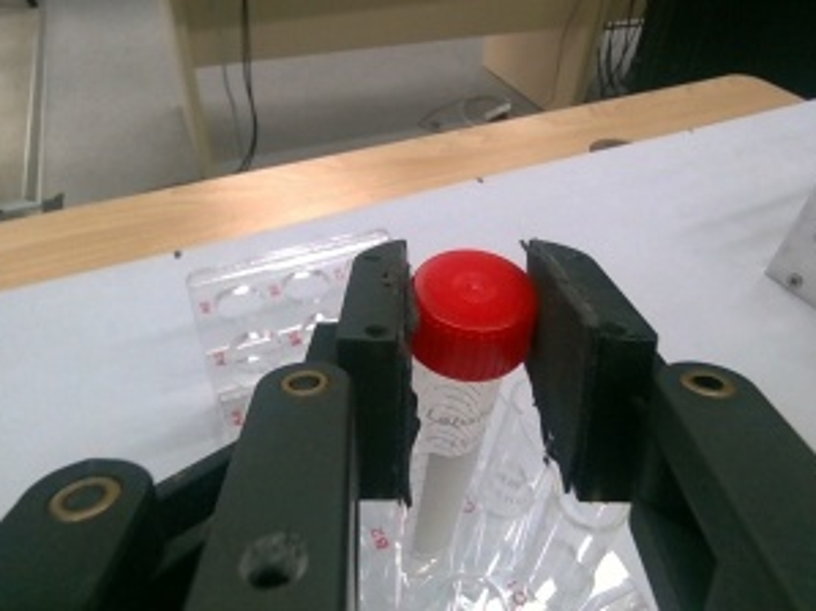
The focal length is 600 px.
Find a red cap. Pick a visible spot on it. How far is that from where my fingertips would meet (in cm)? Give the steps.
Where the fingertips would meet: pixel (458, 293), depth ≈ 11.2 cm
Red cap: pixel (473, 290), depth ≈ 10.3 cm
Ahead = object depth - fingertip depth = 10.3 - 11.2 = -0.9 cm
Right of the fingertips ≈ 0.2 cm
Down from the fingertips ≈ -0.1 cm
Total distance = √(ahead² + right² + down²) = √((-0.9)² + 0.2² + (-0.1)²) = 0.9 cm
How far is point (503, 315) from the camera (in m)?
0.098
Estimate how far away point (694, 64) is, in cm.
136.6
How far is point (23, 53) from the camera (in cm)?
226.4
